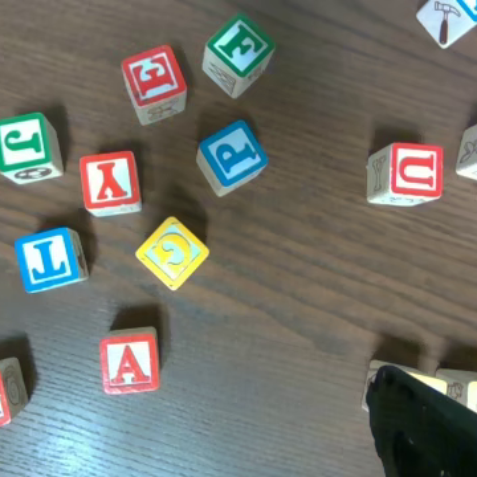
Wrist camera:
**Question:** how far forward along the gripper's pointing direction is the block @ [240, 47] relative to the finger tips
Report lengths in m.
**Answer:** Approximately 0.197 metres

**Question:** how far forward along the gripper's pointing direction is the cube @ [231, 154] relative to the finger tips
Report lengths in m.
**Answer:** Approximately 0.165 metres

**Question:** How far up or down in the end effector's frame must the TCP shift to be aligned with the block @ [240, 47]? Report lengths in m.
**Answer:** 0.063 metres up

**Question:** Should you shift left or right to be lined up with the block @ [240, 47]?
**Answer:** Right

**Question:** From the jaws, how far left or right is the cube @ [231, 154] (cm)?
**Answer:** 3.1 centimetres to the right

